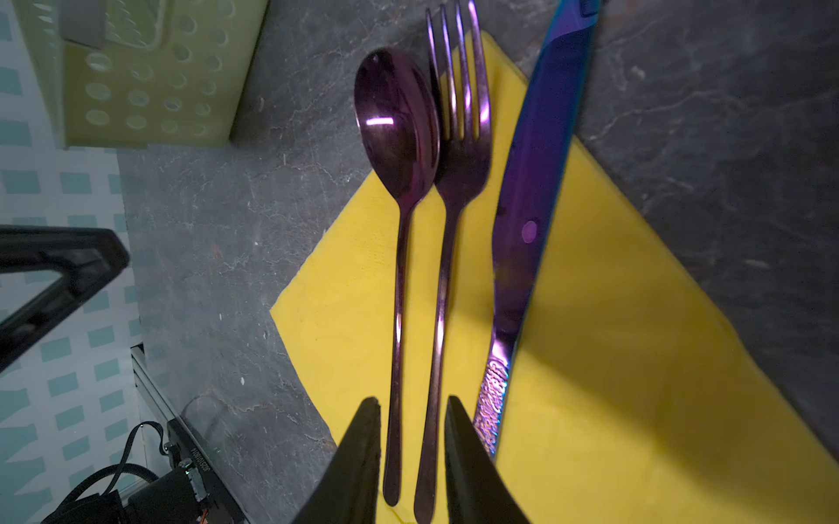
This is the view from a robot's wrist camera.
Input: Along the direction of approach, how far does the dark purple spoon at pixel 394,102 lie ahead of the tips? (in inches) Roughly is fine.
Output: 2 in.
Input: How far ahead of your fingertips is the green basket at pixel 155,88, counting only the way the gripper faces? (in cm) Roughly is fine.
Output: 12 cm.
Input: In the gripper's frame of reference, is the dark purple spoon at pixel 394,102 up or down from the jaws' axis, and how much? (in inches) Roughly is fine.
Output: Up: 3 in.
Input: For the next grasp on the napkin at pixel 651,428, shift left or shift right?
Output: Right.
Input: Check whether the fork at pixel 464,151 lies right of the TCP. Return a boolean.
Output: True
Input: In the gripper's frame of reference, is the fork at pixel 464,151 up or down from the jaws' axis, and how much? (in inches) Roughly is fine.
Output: Up: 3 in.
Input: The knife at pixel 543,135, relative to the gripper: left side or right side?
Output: Right.
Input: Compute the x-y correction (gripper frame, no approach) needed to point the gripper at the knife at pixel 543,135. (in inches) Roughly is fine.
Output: Right: 2 in, then up: 3 in.
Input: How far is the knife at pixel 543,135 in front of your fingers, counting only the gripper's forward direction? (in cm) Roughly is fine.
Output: 4 cm.
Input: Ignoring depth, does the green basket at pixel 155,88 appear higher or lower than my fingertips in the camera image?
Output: Higher.
